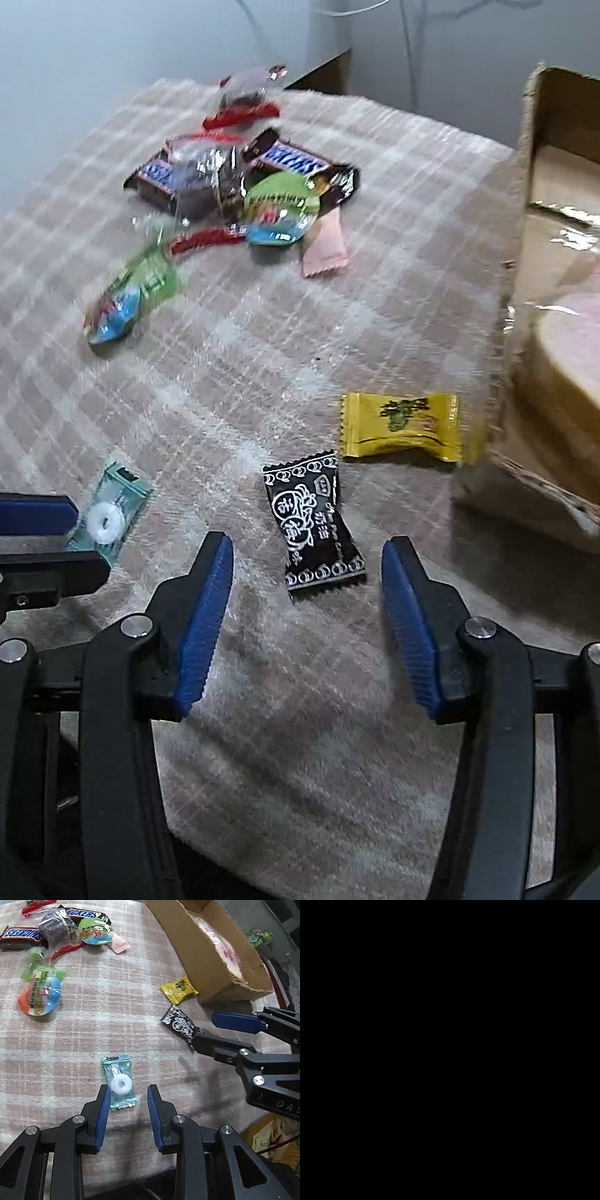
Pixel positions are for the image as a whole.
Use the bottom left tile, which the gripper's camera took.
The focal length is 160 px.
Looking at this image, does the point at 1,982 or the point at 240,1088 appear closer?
the point at 1,982

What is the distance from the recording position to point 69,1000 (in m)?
0.131

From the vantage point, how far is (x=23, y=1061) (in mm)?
104

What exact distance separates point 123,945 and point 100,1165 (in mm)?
239

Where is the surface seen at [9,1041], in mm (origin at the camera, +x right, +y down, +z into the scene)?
(-123, -7, 99)

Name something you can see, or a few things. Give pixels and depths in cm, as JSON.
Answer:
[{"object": "mint candy", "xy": [120, 1083], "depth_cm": 13.3}]

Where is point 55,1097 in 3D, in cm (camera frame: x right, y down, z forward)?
(-7.7, 4.0, 11.1)

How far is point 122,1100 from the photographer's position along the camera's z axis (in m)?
0.131

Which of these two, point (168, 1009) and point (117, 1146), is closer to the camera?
point (117, 1146)

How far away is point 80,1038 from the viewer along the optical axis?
129 millimetres

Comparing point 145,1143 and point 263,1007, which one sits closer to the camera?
point 145,1143

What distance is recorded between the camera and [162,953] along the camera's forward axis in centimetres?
19.0

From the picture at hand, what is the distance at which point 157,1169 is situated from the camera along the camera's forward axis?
0.435ft

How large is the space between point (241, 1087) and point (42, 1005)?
10.34 inches

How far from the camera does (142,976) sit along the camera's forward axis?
16.9 centimetres

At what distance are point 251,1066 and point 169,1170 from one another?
136mm

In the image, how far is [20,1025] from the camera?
10.6 centimetres

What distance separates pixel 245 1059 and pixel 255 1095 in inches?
1.07
